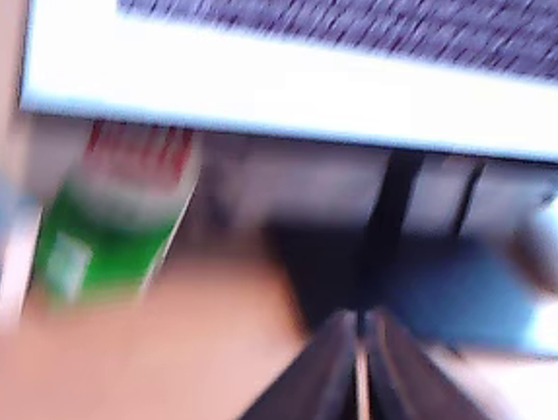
Prompt: Can you tell how far the point at (376, 140) is from the camera? Say it as you would aloud.
Response: Twenty-one inches

Prompt: distance from camera to the point at (327, 399)? Say it as you would aloud.
Response: Four inches

Prompt: Looking at this photo, what's the depth of the point at (181, 96)? Say it as you would aloud.
Response: Twenty inches

